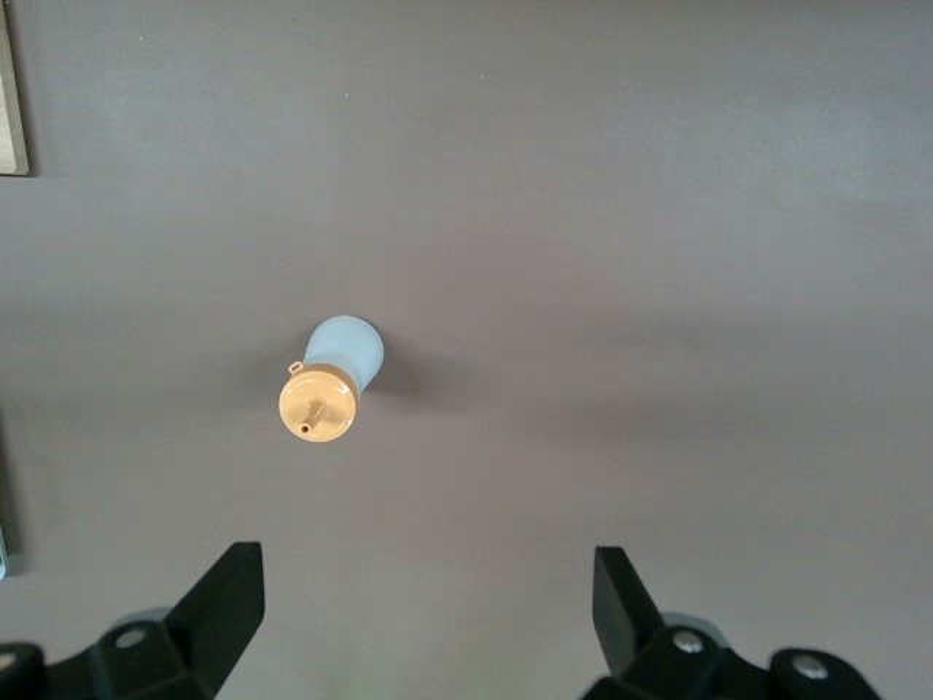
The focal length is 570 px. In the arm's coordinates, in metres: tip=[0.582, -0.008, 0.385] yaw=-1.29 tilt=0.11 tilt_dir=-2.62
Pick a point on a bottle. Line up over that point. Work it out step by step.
Bottle: at (331, 382)
Where the gripper would land: (443, 324)
Error right in the image ≈ -0.075 m
Error up in the image ≈ -0.011 m
Image right, in the arm's axes = (cos(yaw), sin(yaw)) = (cos(-1.29), sin(-1.29)) = (0.277, -0.961)
Image up, in the arm's axes = (-sin(yaw), cos(yaw)) = (0.961, 0.277)
Move = error right × image right + error up × image up = -0.075 × (0.277, -0.961) + (-0.011) × (0.961, 0.277) = (-0.031, 0.069) m
Target = tip + move = (0.582, -0.008) + (-0.031, 0.069) = (0.551, 0.061) m
Length of the move = √((-0.031)² + 0.069²) = 0.076 m
Lined up before moving (within 0.02 m)? 0.076 ≥ 0.02, so no
